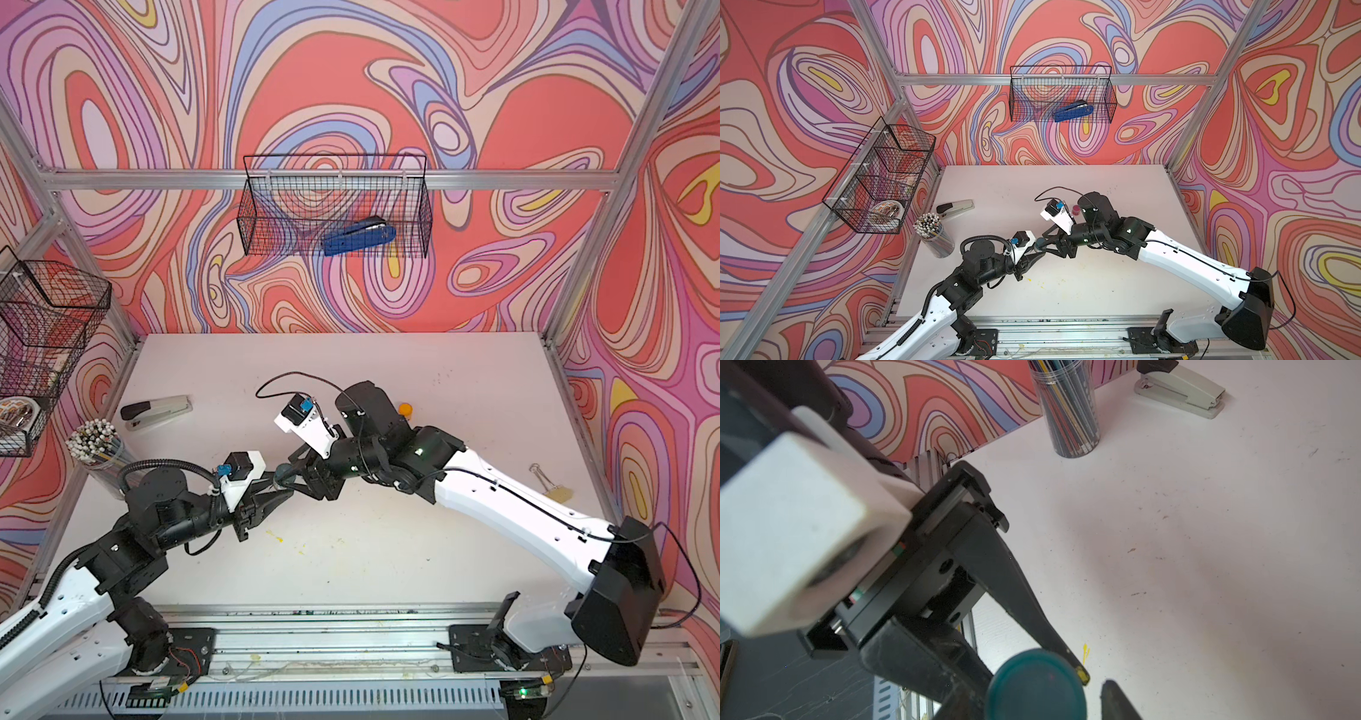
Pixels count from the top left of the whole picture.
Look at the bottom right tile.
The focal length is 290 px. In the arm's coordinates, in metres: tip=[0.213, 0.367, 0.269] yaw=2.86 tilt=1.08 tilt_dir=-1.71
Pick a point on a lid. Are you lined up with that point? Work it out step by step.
Lid: pixel (1036, 715)
Going straight down, the gripper lands at: (1038, 697)
Offset right in the image ~ -0.001 m
Offset up in the image ~ -0.004 m
Image right, in the arm's axes = (cos(yaw), sin(yaw)) = (cos(2.86), sin(2.86)) = (-0.961, 0.278)
Image up, in the arm's axes = (-sin(yaw), cos(yaw)) = (-0.278, -0.961)
Move = offset right * image right + offset up * image up = -0.001 * (-0.961, 0.278) + (-0.004) * (-0.278, -0.961) = (0.002, 0.004) m
New position = tip + move = (0.213, 0.367) + (0.002, 0.004) = (0.215, 0.371) m
Length of the move = sqrt(0.002**2 + 0.004**2) = 0.004 m
Lined up (within 0.02 m)? 0.004 < 0.02, so yes
